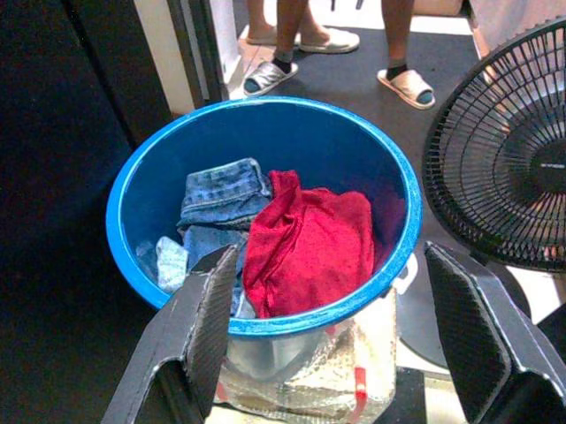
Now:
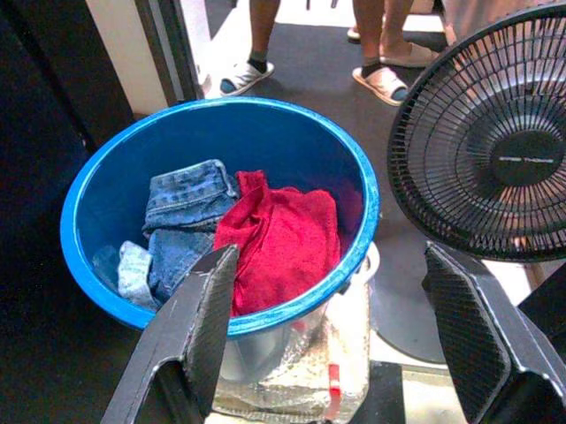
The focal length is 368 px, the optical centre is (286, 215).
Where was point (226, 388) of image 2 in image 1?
[252, 386]
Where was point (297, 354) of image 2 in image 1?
[324, 356]
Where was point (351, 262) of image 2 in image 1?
[395, 266]
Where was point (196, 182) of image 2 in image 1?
[232, 180]
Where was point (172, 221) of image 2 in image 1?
[207, 218]
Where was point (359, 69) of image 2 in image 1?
[384, 71]
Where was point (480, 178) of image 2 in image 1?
[517, 185]
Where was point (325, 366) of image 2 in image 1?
[351, 369]
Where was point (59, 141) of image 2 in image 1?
[106, 137]
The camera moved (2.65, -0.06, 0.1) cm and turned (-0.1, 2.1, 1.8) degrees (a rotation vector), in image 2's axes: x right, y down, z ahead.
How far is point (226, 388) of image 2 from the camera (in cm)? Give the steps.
Match in image 1: (252, 386)
Lens distortion: small
Corrected for the turn = (252, 386) rotated by (0.1, -2.1, -1.8) degrees = (244, 387)
Shift in x = 244 − 226 = 18 px
Pixels from centre = 244 − 286 = -42 px
Depth = (focal length × move right − pixels from centre × move ahead) ÷ shift = (368 × 2.65 − (-42) × 0.1) ÷ 18 = (975.2 − (-4.2)) ÷ 18 = 979.4 ÷ 18 = 54.4 cm
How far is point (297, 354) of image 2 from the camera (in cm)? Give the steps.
Match in image 1: (324, 356)
Lens distortion: small
Corrected for the turn = (324, 356) rotated by (0.1, -2.1, -1.8) degrees = (315, 354)
Shift in x = 315 − 297 = 18 px
Pixels from centre = 315 − 286 = 29 px
Depth = (focal length × move right − pixels from centre × move ahead) ÷ shift = (368 × 2.65 − 29 × 0.1) ÷ 18 = (975.2 − 2.9) ÷ 18 = 972.3 ÷ 18 = 54.0 cm
